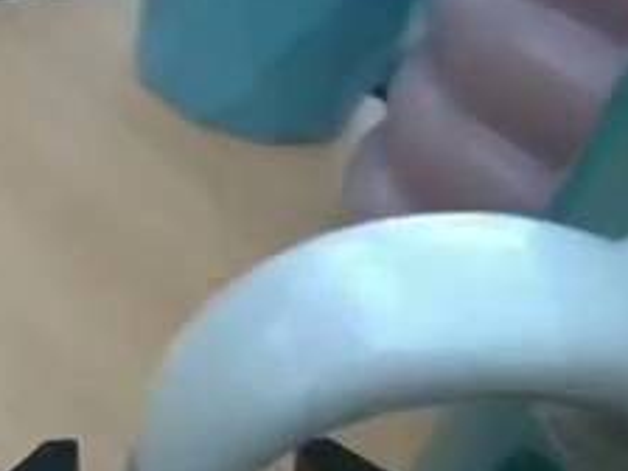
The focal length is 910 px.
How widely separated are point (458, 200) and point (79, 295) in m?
0.083

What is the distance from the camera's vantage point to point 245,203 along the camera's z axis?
0.243m

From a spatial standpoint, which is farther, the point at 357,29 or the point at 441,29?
the point at 357,29

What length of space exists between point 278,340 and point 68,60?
0.724ft

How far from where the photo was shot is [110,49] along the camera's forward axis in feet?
0.925

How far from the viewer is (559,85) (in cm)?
18.3

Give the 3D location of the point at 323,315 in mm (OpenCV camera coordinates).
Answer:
(0, 6, 70)

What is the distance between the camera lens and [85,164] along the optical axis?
23.3 cm

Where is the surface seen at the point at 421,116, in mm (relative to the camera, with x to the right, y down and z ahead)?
(22, -25, 207)

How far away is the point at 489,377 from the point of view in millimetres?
70

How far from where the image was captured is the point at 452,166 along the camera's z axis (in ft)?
0.657

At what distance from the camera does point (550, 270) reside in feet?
0.240

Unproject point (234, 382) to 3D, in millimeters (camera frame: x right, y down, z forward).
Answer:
(-6, 11, 71)

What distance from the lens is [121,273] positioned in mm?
206

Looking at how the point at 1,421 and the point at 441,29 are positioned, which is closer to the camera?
the point at 1,421

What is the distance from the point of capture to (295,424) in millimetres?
71

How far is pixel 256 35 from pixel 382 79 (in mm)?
49

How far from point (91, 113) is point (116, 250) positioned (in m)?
0.058

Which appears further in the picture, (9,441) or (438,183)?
(438,183)

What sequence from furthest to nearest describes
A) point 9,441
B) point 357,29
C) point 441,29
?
point 357,29 > point 441,29 > point 9,441

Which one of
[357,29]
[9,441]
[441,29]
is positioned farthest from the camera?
[357,29]

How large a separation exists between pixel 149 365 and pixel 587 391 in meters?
0.128

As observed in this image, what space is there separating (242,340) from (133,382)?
0.117m
